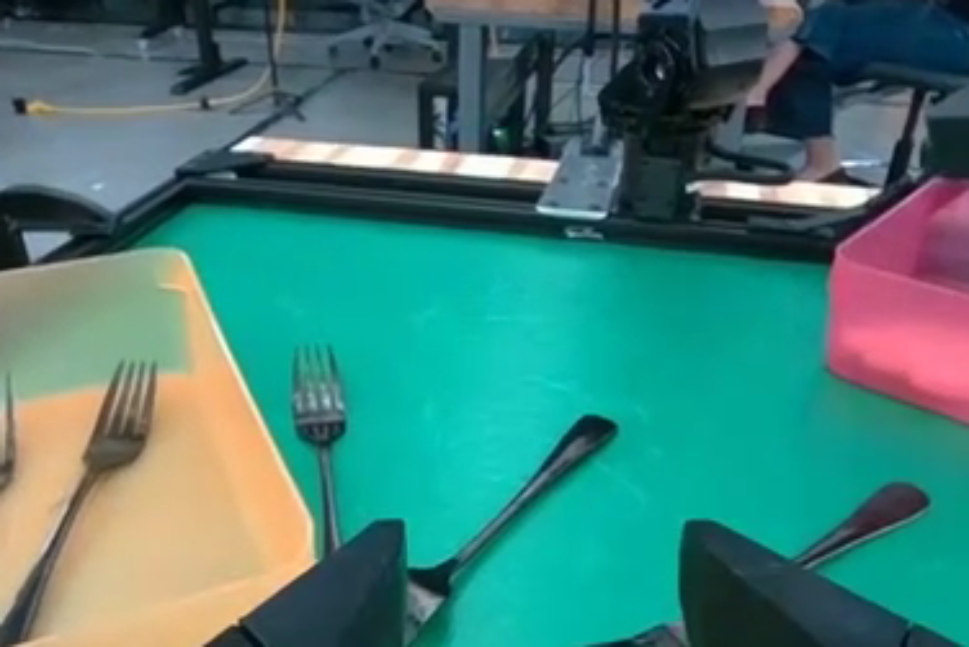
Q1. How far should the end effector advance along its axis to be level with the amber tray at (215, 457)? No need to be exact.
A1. ~25 centimeters

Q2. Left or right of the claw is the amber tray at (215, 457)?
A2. left

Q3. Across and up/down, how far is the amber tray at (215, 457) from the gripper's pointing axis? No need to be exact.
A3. left 13 centimeters, down 9 centimeters

